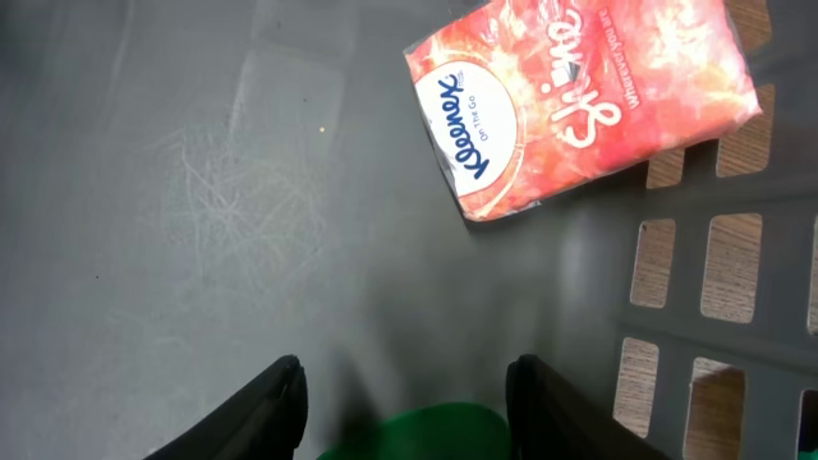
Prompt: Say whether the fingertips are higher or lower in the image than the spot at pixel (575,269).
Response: In the image, the fingertips appear lower than the spot at pixel (575,269).

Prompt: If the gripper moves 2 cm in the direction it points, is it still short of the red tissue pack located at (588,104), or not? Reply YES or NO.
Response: YES

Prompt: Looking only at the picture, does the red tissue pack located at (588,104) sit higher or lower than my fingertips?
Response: The red tissue pack located at (588,104) is higher in the picture.

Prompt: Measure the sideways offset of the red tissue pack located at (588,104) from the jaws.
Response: 4.5 cm right, approximately.

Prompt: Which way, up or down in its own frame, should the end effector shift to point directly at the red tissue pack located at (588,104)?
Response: You'd move up.

